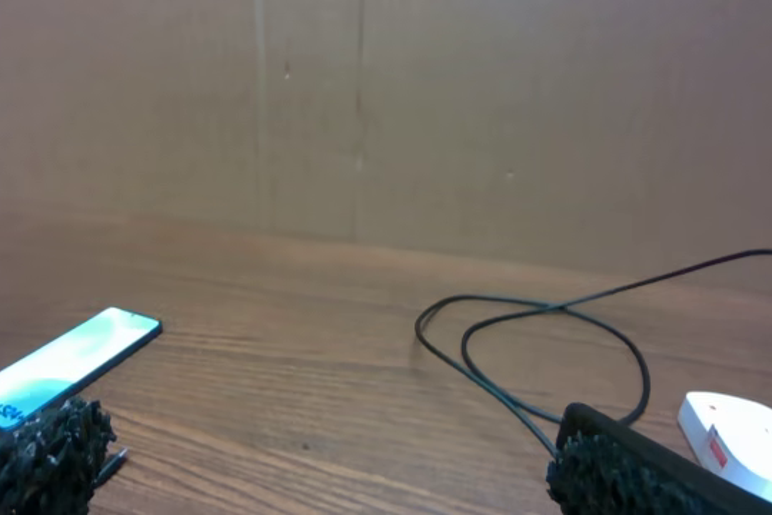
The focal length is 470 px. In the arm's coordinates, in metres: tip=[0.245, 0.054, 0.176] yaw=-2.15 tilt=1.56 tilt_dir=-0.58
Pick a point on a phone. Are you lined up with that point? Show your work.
Phone: pixel (45, 378)
Going straight down, the gripper lands: below the image
Gap right in the image ≈ -0.241 m
Gap up in the image ≈ 0.230 m
Image right, in the arm's axes = (cos(yaw), sin(yaw)) = (cos(-2.15), sin(-2.15)) = (-0.547, -0.837)
Image up, in the arm's axes = (-sin(yaw), cos(yaw)) = (0.837, -0.547)
Move = gap right × image right + gap up × image up = -0.241 × (-0.547, -0.837) + 0.230 × (0.837, -0.547) = (0.324, 0.076) m
Goal = tip + move = (0.245, 0.054) + (0.324, 0.076) = (0.569, 0.130) m
Length of the move = √(0.324² + 0.076²) = 0.333 m
Lined up (within 0.02 m)? 0.333 ≥ 0.02, so no
